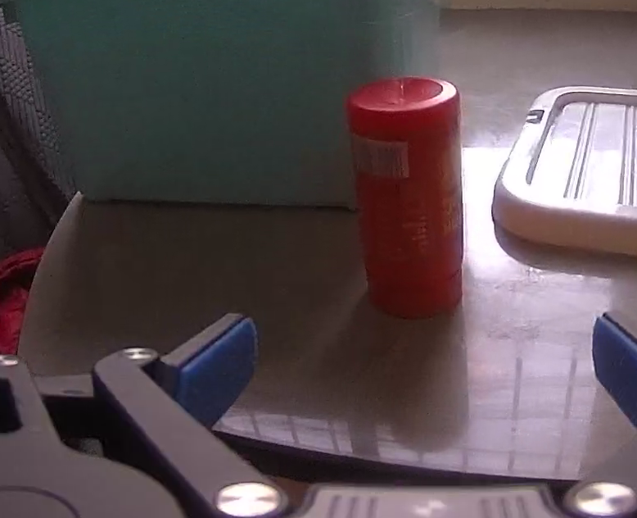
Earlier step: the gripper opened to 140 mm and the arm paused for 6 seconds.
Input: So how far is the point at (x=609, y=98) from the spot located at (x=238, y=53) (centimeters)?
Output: About 30.7 centimetres, straight-line.
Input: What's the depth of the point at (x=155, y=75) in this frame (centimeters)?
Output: Close to 35.4 centimetres.
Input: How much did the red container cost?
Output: Can't tell from the photo.
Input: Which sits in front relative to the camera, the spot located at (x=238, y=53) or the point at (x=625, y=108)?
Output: Closer: the spot located at (x=238, y=53)
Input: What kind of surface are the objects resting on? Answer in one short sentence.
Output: They are on a smooth, shiny table with a curved edge.
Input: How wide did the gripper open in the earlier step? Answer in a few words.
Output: 140 mm
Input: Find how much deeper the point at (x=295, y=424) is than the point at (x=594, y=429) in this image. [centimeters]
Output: Looks like 3.3 centimetres.
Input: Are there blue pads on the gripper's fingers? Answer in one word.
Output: Yes
